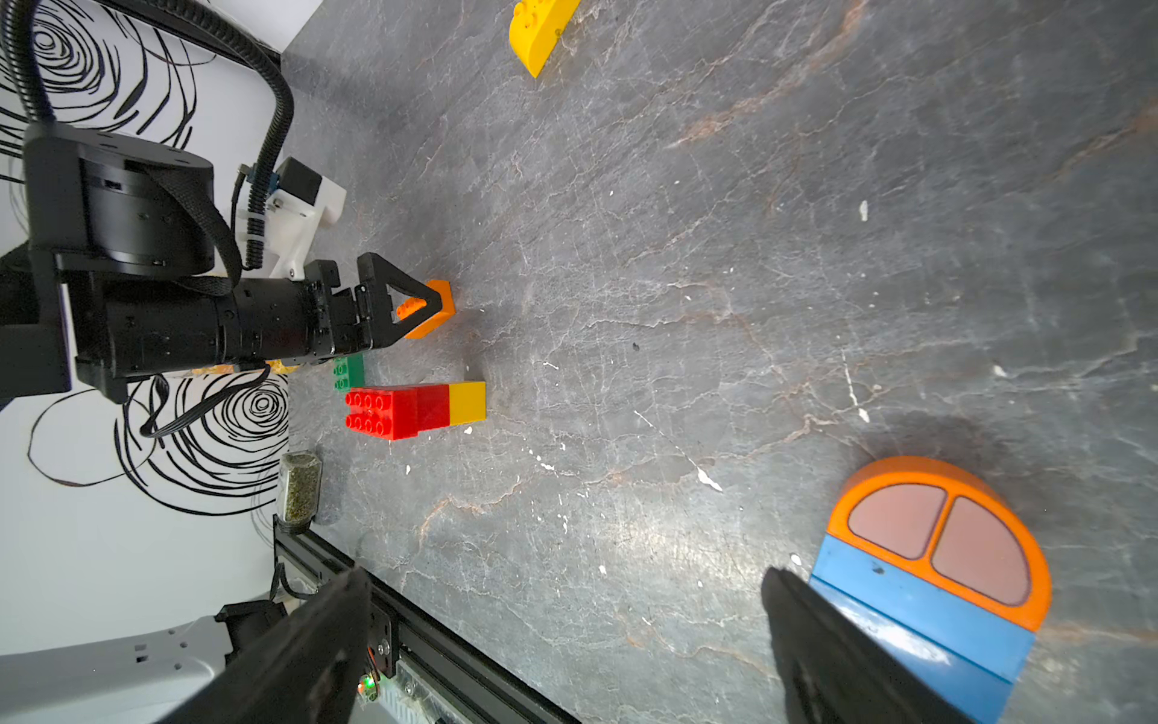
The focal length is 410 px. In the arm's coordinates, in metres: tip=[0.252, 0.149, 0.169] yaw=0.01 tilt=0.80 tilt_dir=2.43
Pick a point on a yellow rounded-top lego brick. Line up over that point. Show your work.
Yellow rounded-top lego brick: pixel (544, 26)
Spot straight below the gripper: (750, 468)
Offset right in the picture ≈ -0.127 m
Offset up in the picture ≈ 0.278 m
Picture right, in the arm's axes = (cos(yaw), sin(yaw)) = (cos(0.01), sin(0.01)) = (1.000, 0.010)
Picture up, in the arm's axes = (-sin(yaw), cos(yaw)) = (-0.010, 1.000)
Move = offset right × picture right + offset up × picture up = -0.127 × (1.000, 0.010) + 0.278 × (-0.010, 1.000) = (-0.130, 0.277) m
Target = tip + move = (0.252, 0.149) + (-0.130, 0.277) = (0.122, 0.426) m
Distance to move = √((-0.130)² + 0.277²) = 0.306 m
Lined up already (within 0.02 m)? 0.306 ≥ 0.02, so no
